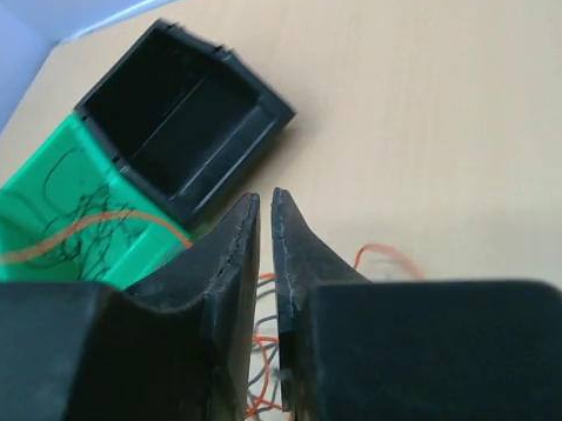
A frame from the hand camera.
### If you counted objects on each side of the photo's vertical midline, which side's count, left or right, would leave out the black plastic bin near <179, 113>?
right

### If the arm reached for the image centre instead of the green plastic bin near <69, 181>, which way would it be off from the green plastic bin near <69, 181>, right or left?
right

